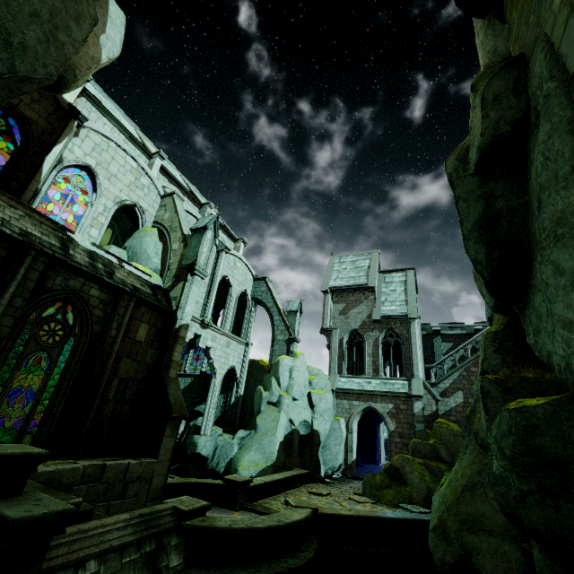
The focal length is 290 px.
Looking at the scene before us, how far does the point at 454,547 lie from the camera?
25.6 ft

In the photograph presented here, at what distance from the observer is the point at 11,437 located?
9703mm

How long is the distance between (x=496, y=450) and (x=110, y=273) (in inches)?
496

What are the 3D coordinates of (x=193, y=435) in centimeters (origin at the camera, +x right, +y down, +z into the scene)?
(-667, 1057, 2044)

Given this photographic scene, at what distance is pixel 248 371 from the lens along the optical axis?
2534cm

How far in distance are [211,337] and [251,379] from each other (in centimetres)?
587

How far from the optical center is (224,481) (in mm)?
11797

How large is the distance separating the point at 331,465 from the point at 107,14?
26776 millimetres

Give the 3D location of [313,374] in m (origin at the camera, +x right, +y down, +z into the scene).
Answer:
(2.15, 7.11, 23.34)

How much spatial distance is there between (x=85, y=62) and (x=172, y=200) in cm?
772

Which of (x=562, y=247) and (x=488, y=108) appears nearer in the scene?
(x=562, y=247)

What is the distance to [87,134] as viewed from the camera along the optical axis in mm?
14492

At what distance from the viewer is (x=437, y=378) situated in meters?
23.2

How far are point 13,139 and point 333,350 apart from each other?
976 inches

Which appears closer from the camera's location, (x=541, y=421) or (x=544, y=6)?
(x=541, y=421)

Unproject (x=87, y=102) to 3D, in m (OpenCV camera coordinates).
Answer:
(-12.52, -11.56, 18.00)

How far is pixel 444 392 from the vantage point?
2258cm

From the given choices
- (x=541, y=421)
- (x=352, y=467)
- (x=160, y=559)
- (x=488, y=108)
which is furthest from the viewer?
(x=352, y=467)

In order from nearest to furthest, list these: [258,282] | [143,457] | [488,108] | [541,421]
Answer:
[541,421], [488,108], [143,457], [258,282]

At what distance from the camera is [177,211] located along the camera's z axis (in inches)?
664

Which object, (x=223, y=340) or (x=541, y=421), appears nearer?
(x=541, y=421)

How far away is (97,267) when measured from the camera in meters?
10.8

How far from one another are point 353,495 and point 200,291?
631 inches
